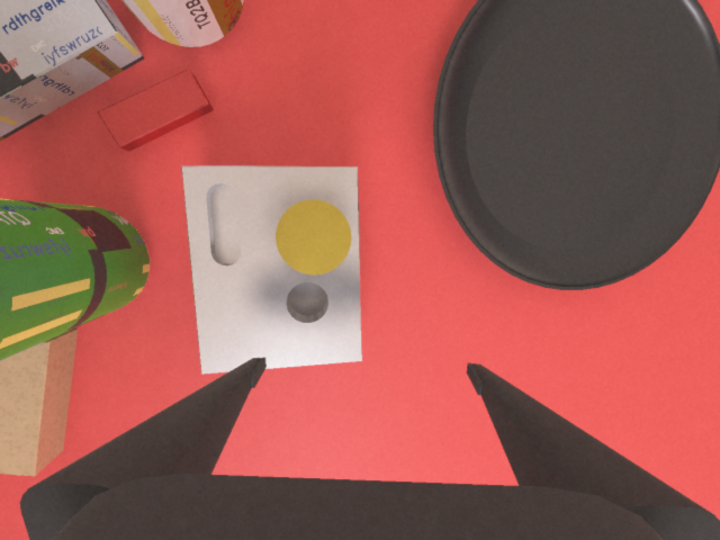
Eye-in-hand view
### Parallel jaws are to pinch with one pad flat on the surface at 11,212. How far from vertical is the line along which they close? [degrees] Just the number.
90

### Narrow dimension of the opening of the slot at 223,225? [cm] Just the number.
1.5

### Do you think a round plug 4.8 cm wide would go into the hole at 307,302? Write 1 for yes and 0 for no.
0

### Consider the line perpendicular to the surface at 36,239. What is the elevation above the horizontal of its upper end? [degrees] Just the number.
0

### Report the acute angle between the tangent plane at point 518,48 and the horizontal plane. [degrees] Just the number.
0

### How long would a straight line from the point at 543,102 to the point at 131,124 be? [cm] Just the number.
26.3

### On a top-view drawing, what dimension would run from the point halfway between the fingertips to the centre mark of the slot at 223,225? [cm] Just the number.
8.8

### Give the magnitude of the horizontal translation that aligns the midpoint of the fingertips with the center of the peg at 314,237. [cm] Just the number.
5.5

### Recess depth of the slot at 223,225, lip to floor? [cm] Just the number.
0.8

